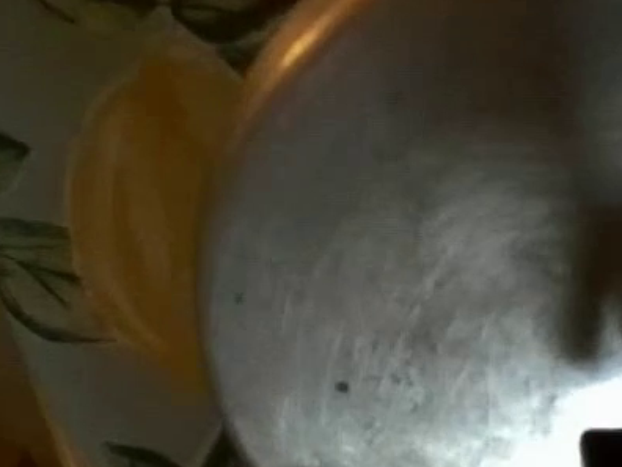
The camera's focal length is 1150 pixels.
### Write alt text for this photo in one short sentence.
A close-up of a scuffed, round silver metal object on a surface patterned with leaves and yellow-orange shapes.

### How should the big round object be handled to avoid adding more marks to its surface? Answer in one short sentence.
Grip it gently and avoid scraping its surface with anything hard.

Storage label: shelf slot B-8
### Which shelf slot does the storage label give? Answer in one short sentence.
The label gives shelf slot B-8.

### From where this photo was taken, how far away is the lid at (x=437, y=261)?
16.8cm

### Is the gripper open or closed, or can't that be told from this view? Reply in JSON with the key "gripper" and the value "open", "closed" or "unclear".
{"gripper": "unclear"}

